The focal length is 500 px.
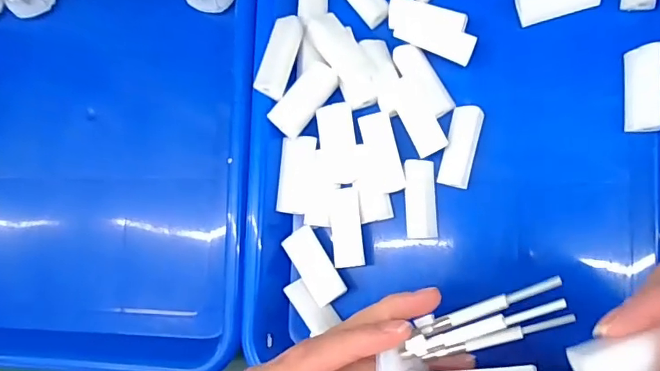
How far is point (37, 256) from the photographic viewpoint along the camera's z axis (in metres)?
0.368

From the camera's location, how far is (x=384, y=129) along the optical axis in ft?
0.942

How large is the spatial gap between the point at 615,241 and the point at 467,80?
0.410 ft

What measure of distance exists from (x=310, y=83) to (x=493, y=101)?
0.358 feet

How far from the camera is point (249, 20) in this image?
0.313m

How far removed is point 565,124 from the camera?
279mm

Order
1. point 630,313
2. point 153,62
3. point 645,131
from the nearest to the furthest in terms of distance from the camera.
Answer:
point 630,313 < point 645,131 < point 153,62

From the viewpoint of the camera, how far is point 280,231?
30.1 centimetres

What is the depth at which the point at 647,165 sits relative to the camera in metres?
0.259

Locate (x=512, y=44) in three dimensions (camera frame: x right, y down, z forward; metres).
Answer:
(0.109, -0.084, 0.290)

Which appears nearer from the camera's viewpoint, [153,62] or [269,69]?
[269,69]

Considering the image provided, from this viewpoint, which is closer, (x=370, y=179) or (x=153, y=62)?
(x=370, y=179)

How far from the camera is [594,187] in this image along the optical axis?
269 millimetres

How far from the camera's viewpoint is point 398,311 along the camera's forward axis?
0.202 metres

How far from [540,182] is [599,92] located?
61mm

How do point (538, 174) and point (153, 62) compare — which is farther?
point (153, 62)

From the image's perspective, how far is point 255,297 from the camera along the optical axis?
0.948ft

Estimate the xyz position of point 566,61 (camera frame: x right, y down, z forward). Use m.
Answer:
(0.139, -0.073, 0.282)

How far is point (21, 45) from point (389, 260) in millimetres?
307

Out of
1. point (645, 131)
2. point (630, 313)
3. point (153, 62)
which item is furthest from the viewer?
point (153, 62)

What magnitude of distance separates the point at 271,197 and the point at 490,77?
0.148m

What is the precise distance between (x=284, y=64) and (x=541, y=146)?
15.7 cm

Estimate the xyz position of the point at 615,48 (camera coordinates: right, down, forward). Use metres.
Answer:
(0.164, -0.079, 0.273)
